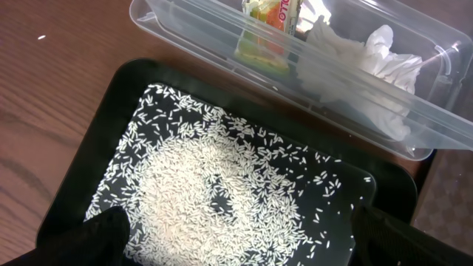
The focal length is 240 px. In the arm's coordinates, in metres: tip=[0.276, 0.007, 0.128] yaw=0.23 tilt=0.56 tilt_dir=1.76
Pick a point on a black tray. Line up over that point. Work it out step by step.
Black tray: pixel (142, 72)
Spot straight below the gripper: (232, 183)
Error right in the picture ≈ -0.084 m
Error up in the picture ≈ 0.101 m
Picture right, in the arm's axes = (cos(yaw), sin(yaw)) = (cos(0.23), sin(0.23)) = (0.974, 0.228)
Picture up, in the arm's axes = (-sin(yaw), cos(yaw)) = (-0.228, 0.974)
Move = error right × picture right + error up × picture up = -0.084 × (0.974, 0.228) + 0.101 × (-0.228, 0.974) = (-0.105, 0.079) m
Goal = tip + move = (0.276, 0.007) + (-0.105, 0.079) = (0.171, 0.086) m
Distance to move = √((-0.105)² + 0.079²) = 0.131 m
Lined up before moving (within 0.02 m)? 0.131 ≥ 0.02, so no
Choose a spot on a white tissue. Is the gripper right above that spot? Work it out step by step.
White tissue: pixel (395, 67)
Spot straight below the gripper: (232, 183)
Error right in the picture ≈ 0.139 m
Error up in the picture ≈ 0.102 m
Picture right, in the arm's axes = (cos(yaw), sin(yaw)) = (cos(0.23), sin(0.23)) = (0.974, 0.228)
Picture up, in the arm's axes = (-sin(yaw), cos(yaw)) = (-0.228, 0.974)
Move = error right × picture right + error up × picture up = 0.139 × (0.974, 0.228) + 0.102 × (-0.228, 0.974) = (0.112, 0.131) m
Goal = tip + move = (0.276, 0.007) + (0.112, 0.131) = (0.388, 0.138) m
Distance to move = √(0.112² + 0.131²) = 0.172 m
Lined up (within 0.02 m)? 0.172 ≥ 0.02, so no
